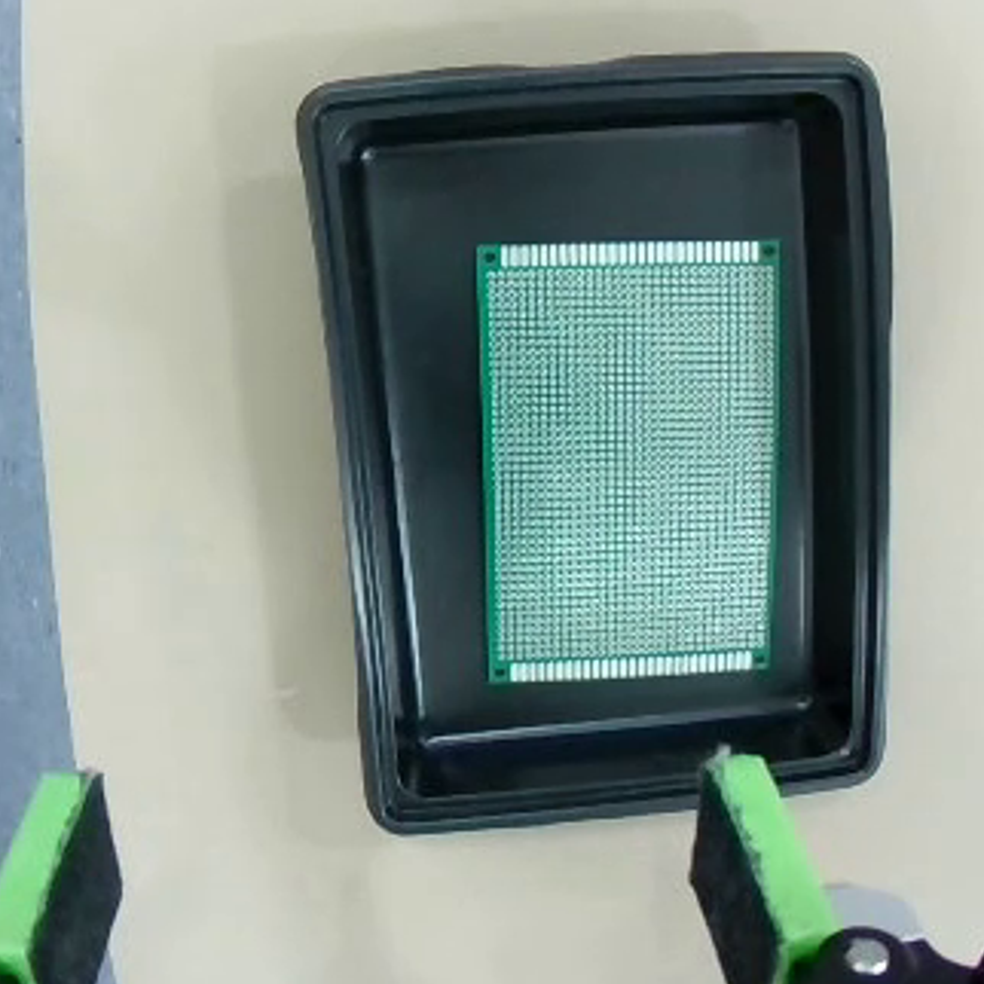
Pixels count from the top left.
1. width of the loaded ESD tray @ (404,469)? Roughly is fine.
About 13 cm
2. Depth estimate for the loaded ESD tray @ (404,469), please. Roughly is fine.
About 29 cm
